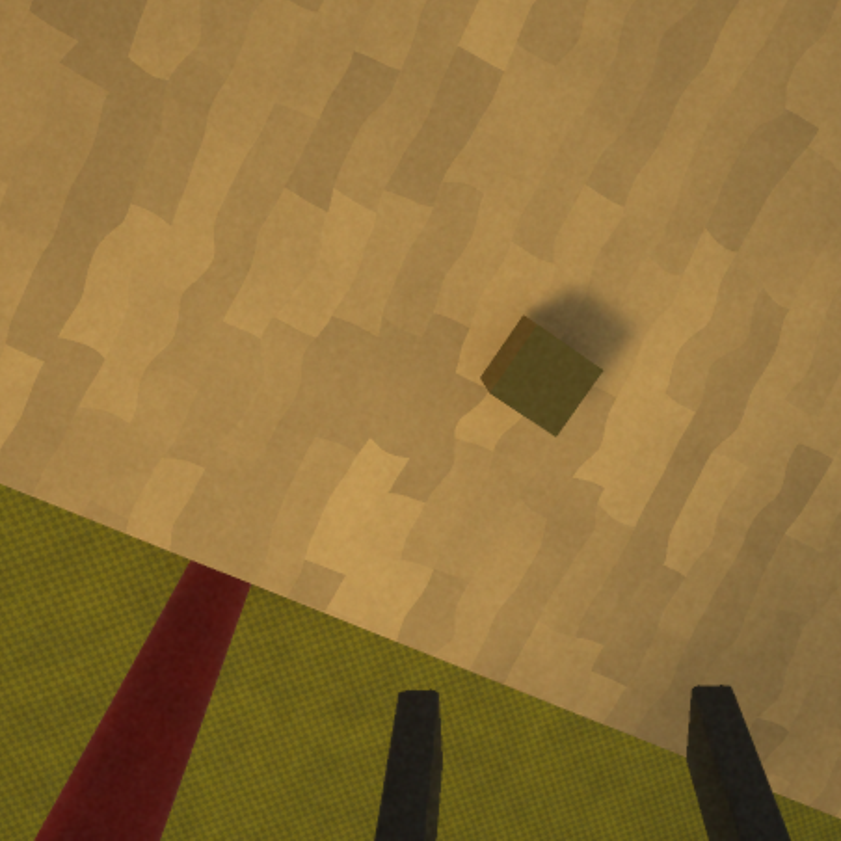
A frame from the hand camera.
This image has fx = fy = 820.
<question>gripper-frame offset to point (285,162) (meters)? A rough figure will do.</question>
<answer>left 0.11, up 0.08 and forward 0.28</answer>
<question>fingertips to the block, forward component along the tool axis only (meters)? A rough figure will do. Digits only.</question>
<answer>0.24</answer>
<question>Advance the TCP 0.5 meters along its approach direction: would it remain short of point (499,354)?</question>
<answer>No</answer>
<question>Tool tip moves 0.5 meters along its heading. Still short of point (155,183) afterwards?</question>
<answer>No</answer>
